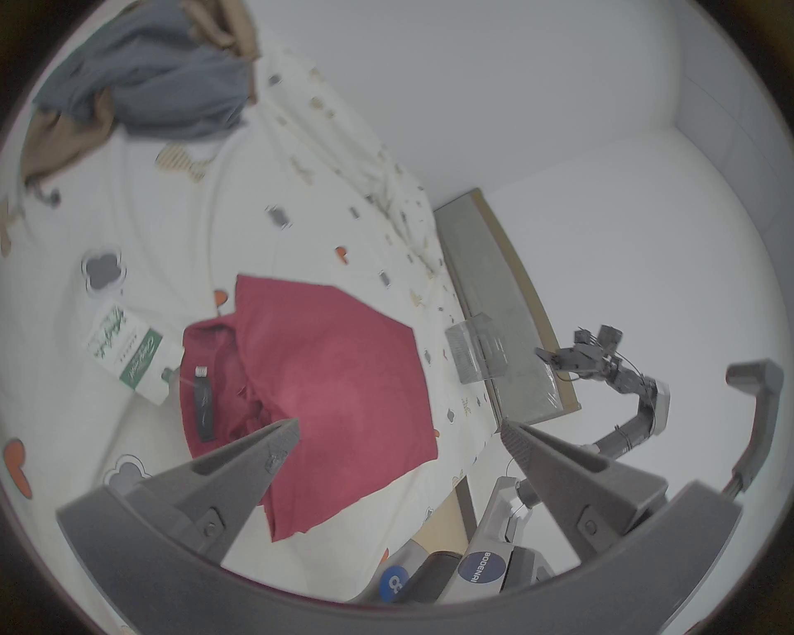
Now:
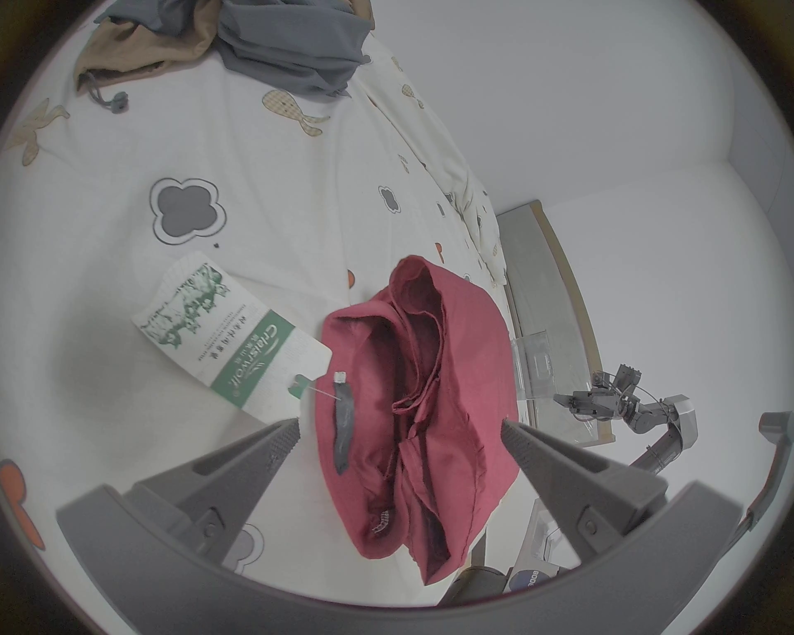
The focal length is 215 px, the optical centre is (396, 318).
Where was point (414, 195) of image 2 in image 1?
[314, 205]
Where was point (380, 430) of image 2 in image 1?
[241, 412]
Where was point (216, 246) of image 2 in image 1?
[121, 291]
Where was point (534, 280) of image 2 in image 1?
[479, 265]
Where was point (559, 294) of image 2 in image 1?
[504, 276]
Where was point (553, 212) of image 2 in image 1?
[495, 198]
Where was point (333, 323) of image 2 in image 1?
[191, 333]
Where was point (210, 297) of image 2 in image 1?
[117, 325]
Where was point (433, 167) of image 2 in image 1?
[348, 172]
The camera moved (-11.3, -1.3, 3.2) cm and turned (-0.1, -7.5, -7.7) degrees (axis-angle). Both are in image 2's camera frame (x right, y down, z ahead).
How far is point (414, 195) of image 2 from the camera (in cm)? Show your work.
In image 1: (314, 205)
Lens distortion: too large to triangulate
Depth by eye ~ 36.5 cm
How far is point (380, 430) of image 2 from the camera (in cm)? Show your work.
In image 1: (241, 412)
Lens distortion: too large to triangulate
Depth by eye ~ 13.9 cm
